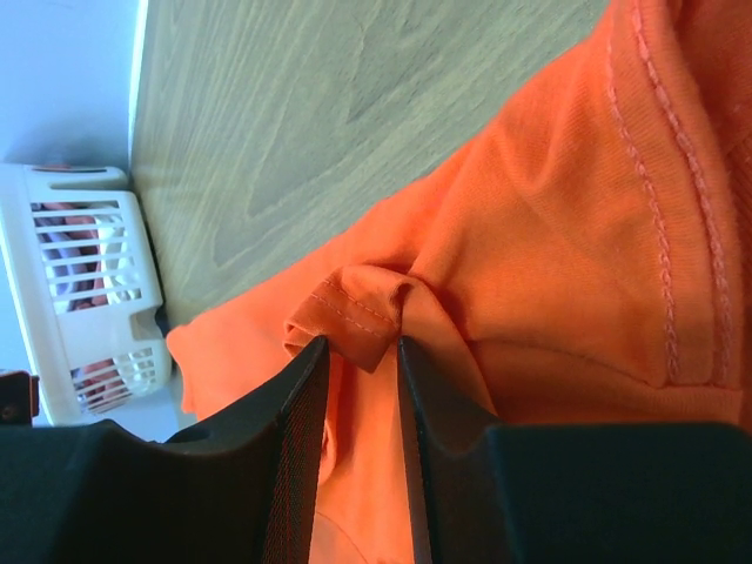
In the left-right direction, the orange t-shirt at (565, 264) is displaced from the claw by 4.3 centimeters right.
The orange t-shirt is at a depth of 9.2 centimeters.
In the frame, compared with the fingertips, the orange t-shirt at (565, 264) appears higher.
